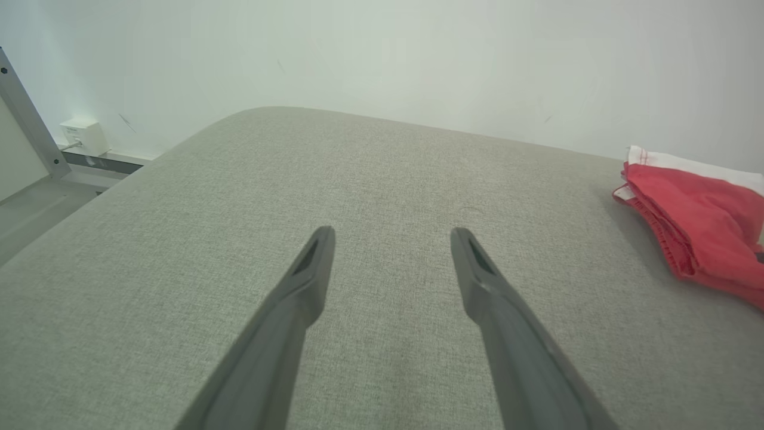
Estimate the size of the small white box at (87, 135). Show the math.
Actual size ≈ 9.0 cm
Edge pixels: (69, 144), (101, 129)
Size in the image = √((101 - 69)² + (144 - 129)²) = 35 px
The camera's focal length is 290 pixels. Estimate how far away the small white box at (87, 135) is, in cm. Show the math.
Distance from the camera = focal length · actual size / size in the image = 290 · 9.0 / 35 = 74.6 cm
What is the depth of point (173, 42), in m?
0.607
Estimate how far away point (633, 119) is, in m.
0.581
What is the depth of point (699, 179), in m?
0.262
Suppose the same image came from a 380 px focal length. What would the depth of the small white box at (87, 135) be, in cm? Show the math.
Distance from the camera = focal length · actual size / size in the image = 380 · 9.0 / 35 = 97.7 cm
